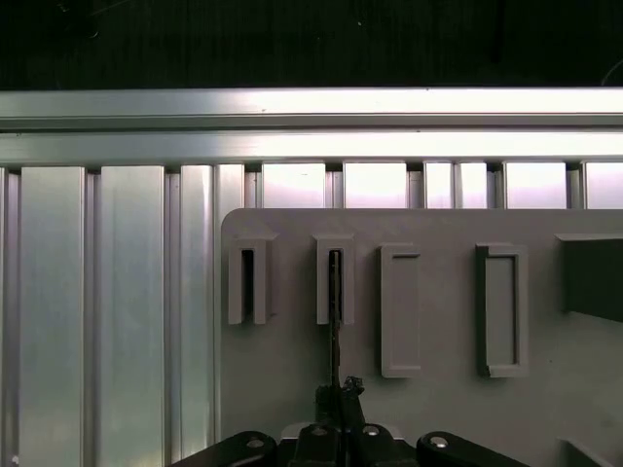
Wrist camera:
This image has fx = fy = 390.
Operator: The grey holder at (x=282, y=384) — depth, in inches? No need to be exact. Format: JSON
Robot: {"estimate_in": 7}
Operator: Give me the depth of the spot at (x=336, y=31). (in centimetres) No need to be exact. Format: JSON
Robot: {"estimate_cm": 102}
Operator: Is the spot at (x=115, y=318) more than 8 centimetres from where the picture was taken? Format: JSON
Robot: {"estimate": true}
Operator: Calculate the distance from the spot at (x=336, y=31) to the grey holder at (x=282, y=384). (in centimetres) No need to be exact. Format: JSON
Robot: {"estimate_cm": 104}
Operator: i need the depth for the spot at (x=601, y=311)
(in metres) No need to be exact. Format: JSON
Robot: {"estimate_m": 0.16}
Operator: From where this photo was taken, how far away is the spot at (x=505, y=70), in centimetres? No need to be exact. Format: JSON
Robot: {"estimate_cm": 102}
